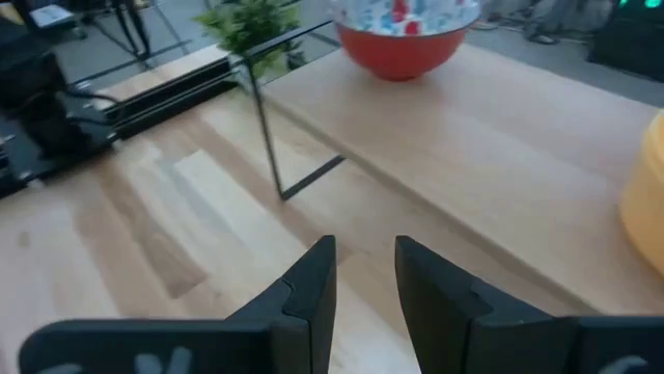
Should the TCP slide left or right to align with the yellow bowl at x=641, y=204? right
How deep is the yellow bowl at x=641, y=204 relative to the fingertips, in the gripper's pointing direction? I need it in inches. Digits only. 2.1
